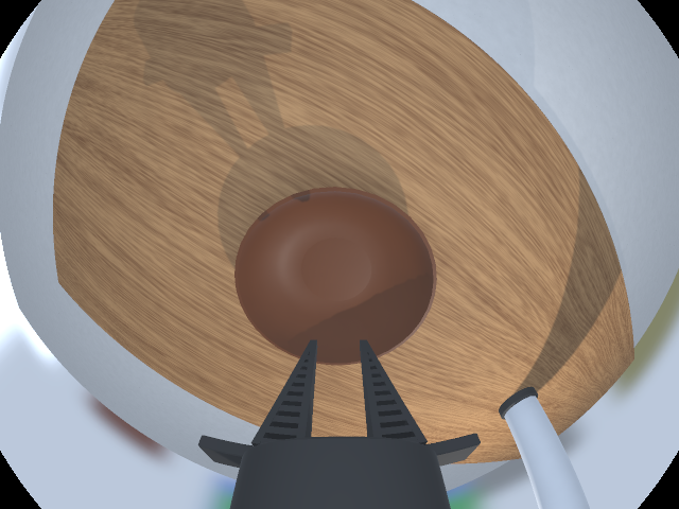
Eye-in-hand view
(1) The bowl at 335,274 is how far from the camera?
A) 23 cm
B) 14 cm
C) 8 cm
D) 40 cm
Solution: A
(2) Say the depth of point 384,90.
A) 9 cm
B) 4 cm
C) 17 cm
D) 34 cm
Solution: C
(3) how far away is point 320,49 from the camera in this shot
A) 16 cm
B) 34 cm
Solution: A
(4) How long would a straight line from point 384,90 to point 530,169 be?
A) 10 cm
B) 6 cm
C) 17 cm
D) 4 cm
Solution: C
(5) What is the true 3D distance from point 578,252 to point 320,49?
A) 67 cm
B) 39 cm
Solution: B
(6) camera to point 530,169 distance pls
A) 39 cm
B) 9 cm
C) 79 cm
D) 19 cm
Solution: D
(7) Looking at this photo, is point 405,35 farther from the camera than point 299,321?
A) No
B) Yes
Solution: A
